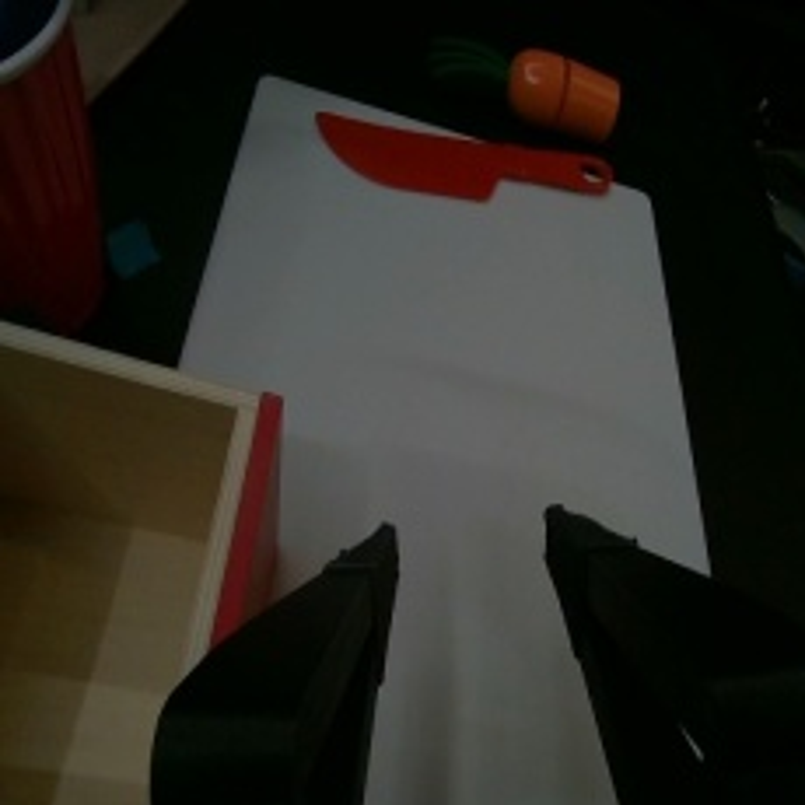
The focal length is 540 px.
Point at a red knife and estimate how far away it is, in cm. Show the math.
Pixel: (393, 155)
Opposite edges: (329, 144), (606, 189)
Size in pixels = sqrt((606 - 329)**2 + (189 - 144)**2) = 281 px
True size ~ 17.6 cm
Depth = focal length * true size / size in pixels = 540 * 17.6 / 281 = 33.8 cm
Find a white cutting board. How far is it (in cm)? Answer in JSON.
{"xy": [449, 372], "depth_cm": 27.3}
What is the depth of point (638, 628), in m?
0.092
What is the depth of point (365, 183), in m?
0.307
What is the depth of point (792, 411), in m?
0.325
